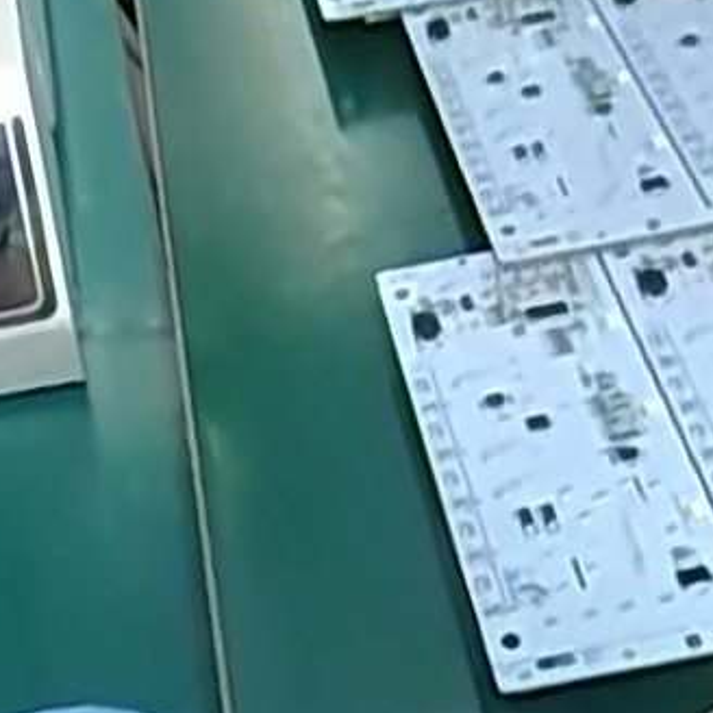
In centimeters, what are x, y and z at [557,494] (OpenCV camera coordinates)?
(4.4, 3.0, 36.5)

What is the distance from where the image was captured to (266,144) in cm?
52.8

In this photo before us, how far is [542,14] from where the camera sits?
1.588 feet

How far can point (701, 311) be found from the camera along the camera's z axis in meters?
0.40

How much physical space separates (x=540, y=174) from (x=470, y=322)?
0.05 m

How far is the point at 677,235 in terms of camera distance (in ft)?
1.36

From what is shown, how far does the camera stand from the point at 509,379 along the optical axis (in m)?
0.39

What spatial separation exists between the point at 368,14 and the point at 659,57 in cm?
9.3

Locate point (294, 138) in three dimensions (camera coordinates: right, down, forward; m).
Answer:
(-0.020, -0.070, 0.518)

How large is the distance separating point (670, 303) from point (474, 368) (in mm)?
51

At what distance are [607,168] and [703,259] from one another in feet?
0.13

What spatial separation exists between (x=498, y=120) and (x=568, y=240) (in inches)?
2.05

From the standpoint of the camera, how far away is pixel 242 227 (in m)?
0.51

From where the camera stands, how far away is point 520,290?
408mm

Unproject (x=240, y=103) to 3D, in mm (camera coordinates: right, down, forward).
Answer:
(-40, -86, 551)

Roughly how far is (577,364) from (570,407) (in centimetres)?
1.4

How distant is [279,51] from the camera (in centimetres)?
54.8

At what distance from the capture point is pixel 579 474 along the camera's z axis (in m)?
0.37
